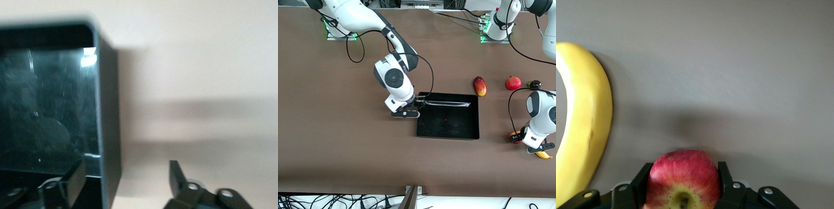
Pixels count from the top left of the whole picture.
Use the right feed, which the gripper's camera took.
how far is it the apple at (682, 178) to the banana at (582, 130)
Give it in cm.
11.4 cm
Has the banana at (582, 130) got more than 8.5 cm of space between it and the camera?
Yes
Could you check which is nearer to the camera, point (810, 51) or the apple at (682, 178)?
The apple at (682, 178)
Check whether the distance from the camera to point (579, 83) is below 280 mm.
Yes
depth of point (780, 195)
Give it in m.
0.100 m
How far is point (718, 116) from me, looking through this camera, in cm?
19.5 cm
